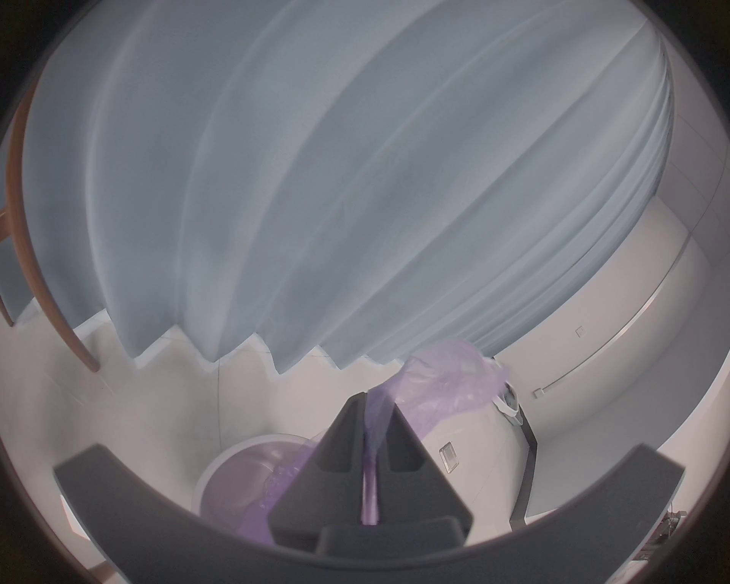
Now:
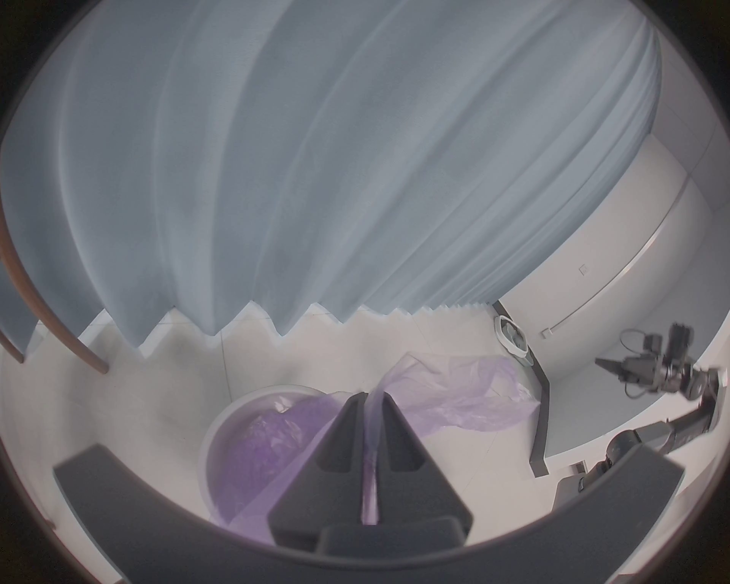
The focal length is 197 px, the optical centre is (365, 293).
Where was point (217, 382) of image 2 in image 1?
[208, 409]
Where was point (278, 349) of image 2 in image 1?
[274, 385]
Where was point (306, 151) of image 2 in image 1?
[341, 207]
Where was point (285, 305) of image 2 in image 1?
[290, 346]
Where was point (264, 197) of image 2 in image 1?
[292, 244]
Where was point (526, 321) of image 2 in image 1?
[519, 380]
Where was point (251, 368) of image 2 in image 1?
[244, 400]
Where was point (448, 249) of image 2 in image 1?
[454, 311]
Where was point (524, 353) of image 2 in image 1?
[514, 412]
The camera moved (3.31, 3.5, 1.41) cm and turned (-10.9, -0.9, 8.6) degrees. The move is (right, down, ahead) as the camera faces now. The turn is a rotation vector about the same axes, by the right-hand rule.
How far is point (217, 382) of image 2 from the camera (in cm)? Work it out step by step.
Same point in image 1: (208, 409)
Lens distortion: too large to triangulate
Estimated depth ≈ 35.8 cm
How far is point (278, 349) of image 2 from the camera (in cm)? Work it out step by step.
Same point in image 1: (274, 385)
Lens distortion: too large to triangulate
Estimated depth ≈ 49.9 cm
